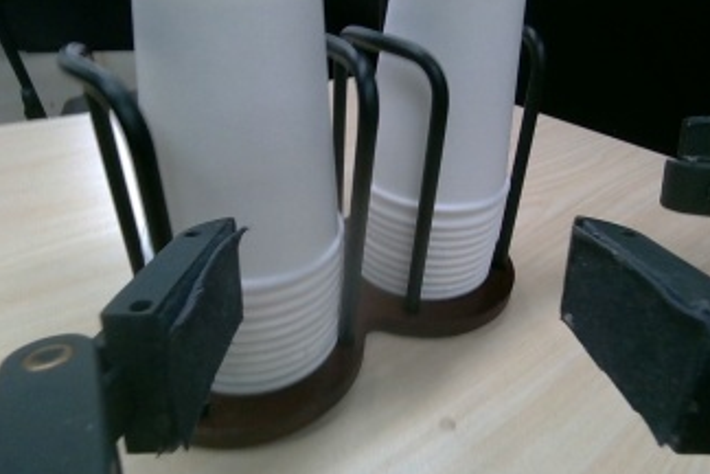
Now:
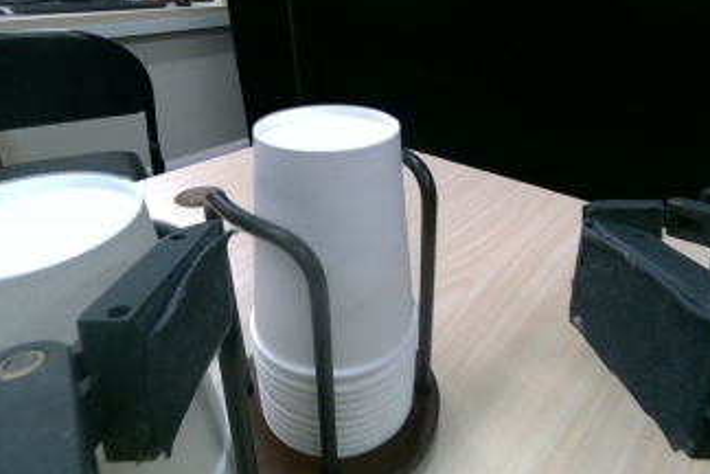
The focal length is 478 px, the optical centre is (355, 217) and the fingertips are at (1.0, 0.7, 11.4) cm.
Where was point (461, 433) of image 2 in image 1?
[531, 308]
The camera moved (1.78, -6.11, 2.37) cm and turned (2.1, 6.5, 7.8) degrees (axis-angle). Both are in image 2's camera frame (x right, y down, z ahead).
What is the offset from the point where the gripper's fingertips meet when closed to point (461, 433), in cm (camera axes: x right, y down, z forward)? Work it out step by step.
Same point in image 1: (531, 308)
Lens distortion: small
With the camera's turn undone = (531, 308) rotated by (-2.1, -6.5, -7.8) degrees = (484, 302)
Shift in y = 302 − 433 = -131 px
Pixels from centre = 302 − 217 = 85 px
Depth = (focal length × move down − pixels from centre × move ahead) / shift = (478 × (-6.11) − 85 × 2.37) / (-131) = (-2920.58 − 201.45) / (-131) = -3122.03 / (-131) = 23.8 cm
Right of the camera = (x − centre x) × depth / focal length = (461 − 355) × 23.8 / 478 = 5.3 cm
Down from the camera = (y − centre y) × depth / focal length = (433 − 217) × 23.8 / 478 = 10.8 cm
Offset = (right, down, depth) − fingertips = (5.3, 10.8, 23.8) − (1.0, 0.7, 11.4) = (4.3, 10.1, 12.4) cm
Between the fingers? no
